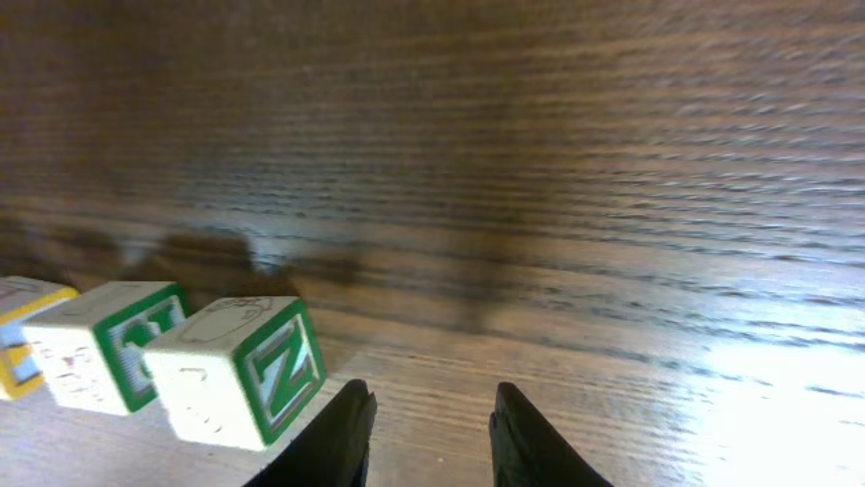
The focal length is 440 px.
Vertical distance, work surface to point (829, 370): 0 mm.
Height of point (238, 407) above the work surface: 31 mm.
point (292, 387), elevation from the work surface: 16 mm.
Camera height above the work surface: 96 mm.
